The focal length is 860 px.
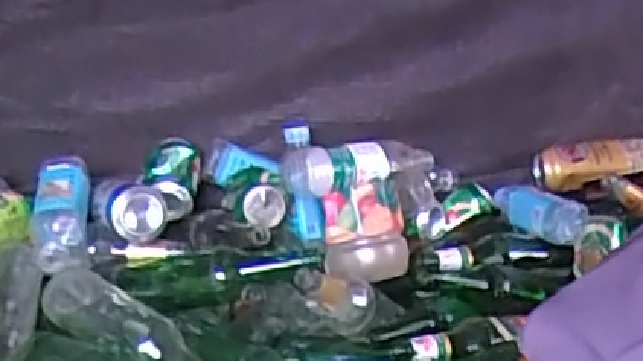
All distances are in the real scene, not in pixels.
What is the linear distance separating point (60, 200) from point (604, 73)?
2.504ft

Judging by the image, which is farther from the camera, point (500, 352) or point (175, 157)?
point (175, 157)

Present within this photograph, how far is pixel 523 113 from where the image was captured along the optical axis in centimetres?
124.0

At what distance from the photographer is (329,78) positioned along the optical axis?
3.784 feet

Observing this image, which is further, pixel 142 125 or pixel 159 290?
pixel 142 125

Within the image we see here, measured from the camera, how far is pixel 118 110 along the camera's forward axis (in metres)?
1.123

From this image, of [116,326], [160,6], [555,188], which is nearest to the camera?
[116,326]

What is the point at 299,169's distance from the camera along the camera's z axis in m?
1.056

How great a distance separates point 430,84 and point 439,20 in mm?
89

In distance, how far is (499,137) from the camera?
4.098ft

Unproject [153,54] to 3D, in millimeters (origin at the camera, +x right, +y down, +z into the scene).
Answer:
(-220, -165, 1137)

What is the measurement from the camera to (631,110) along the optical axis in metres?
1.255

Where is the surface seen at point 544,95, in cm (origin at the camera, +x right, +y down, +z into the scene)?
(32.2, -12.3, 123.3)

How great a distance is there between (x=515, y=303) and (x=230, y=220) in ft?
1.199

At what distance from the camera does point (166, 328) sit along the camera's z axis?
3.118 feet

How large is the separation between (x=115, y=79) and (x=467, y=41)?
469 mm

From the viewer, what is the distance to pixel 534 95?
123.0 centimetres

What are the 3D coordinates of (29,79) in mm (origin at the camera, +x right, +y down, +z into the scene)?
(-362, -125, 1086)

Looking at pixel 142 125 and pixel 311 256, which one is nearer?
pixel 311 256

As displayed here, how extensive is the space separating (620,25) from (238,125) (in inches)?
21.87

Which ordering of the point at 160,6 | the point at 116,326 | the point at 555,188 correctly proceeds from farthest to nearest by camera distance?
the point at 555,188 > the point at 160,6 > the point at 116,326

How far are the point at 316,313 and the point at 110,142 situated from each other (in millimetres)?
383

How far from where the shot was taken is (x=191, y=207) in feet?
3.602
